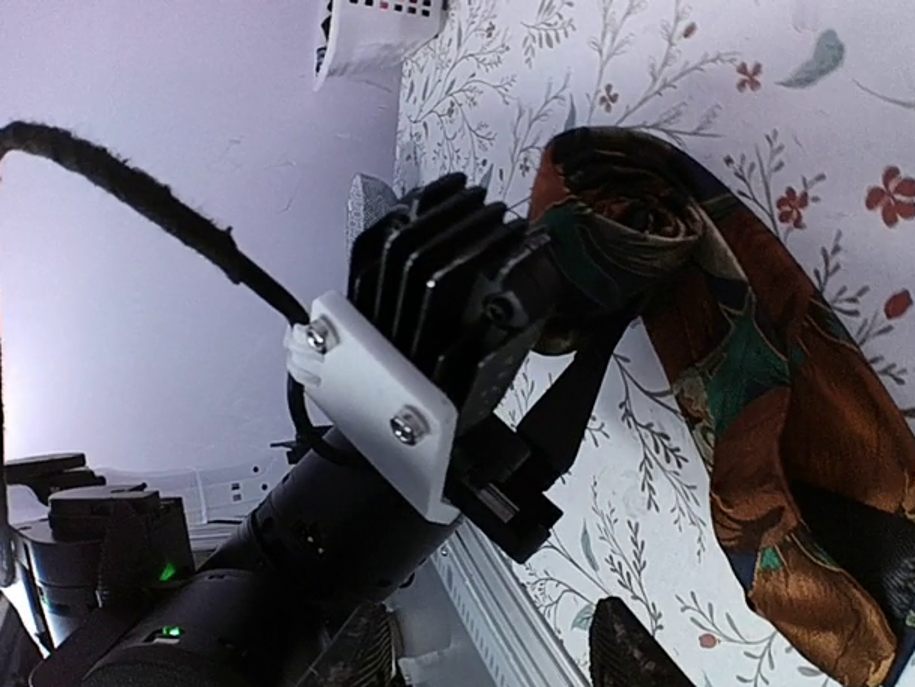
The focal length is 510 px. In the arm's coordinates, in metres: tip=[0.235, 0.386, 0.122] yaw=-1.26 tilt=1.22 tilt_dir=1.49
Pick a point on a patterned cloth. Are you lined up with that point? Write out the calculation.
Patterned cloth: pixel (836, 526)
Going straight down, the gripper lands at: (756, 532)
Error right in the image: about 0.014 m
Error up in the image: about 0.000 m
Image right, in the arm's axes = (cos(yaw), sin(yaw)) = (cos(-1.26), sin(-1.26)) = (0.306, -0.952)
Image up, in the arm's axes = (-sin(yaw), cos(yaw)) = (0.952, 0.306)
Move = error right * image right + error up * image up = 0.014 * (0.306, -0.952) + 0.000 * (0.952, 0.306) = (0.004, -0.013) m
New position = tip + move = (0.235, 0.386) + (0.004, -0.013) = (0.239, 0.373) m
Length of the move = sqrt(0.004^2 + (-0.013)^2) = 0.014 m
Lined up (within 0.02 m)? 0.014 < 0.02, so yes
